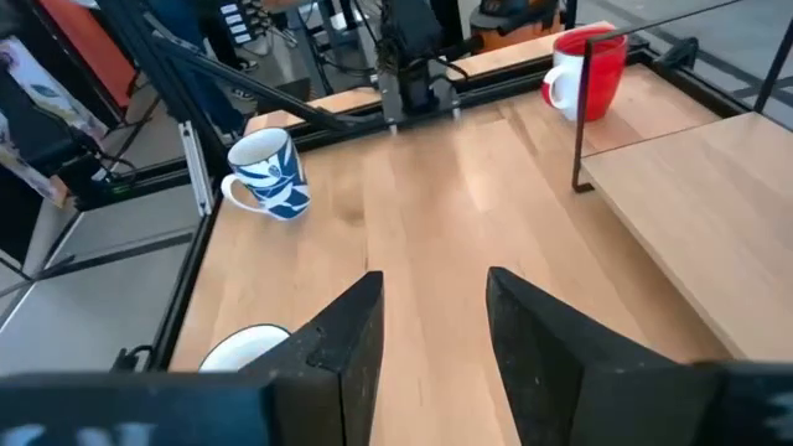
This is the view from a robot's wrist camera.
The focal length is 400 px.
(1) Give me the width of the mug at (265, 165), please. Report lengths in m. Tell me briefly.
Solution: Somewhere near 0.102 meters.
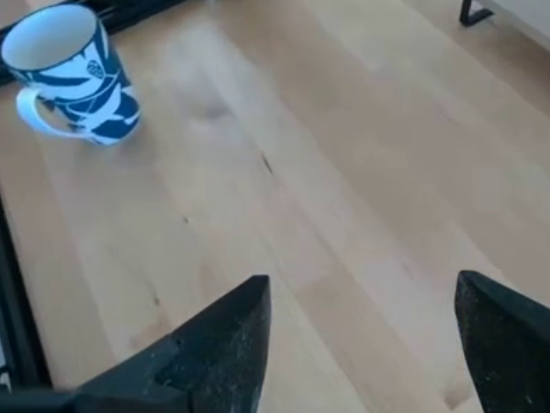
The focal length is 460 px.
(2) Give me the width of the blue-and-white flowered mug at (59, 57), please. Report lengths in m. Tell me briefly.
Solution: Somewhere near 0.089 meters.
